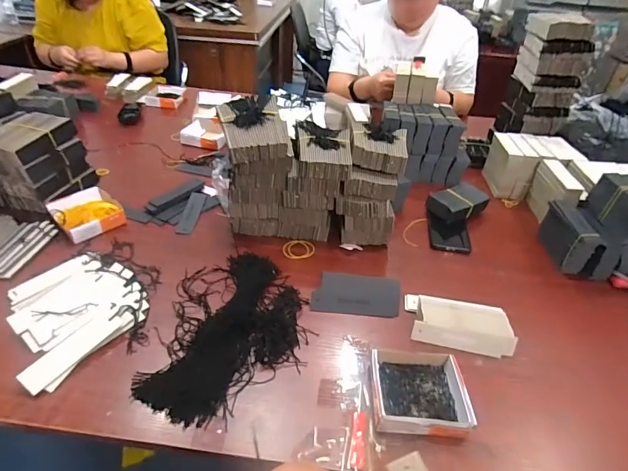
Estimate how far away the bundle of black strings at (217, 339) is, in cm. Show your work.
Edges: (268, 257), (184, 427)
Real span: about 27.8 cm
Apparent span = sqrt((268 - 184)^2 + (427 - 257)^2) = 190 px
Focal length: about 400 px
Distance = focal length * real span / apparent span = 400 * 27.8 / 190 = 58.5 cm
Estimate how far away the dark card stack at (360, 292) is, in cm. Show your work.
Edges: (311, 292), (400, 300)
Real span: about 14.3 cm
Apparent span = sqrt((400 - 311)^2 + (300 - 292)^2) = 89 px
Distance = focal length * real span / apparent span = 400 * 14.3 / 89 = 64.3 cm
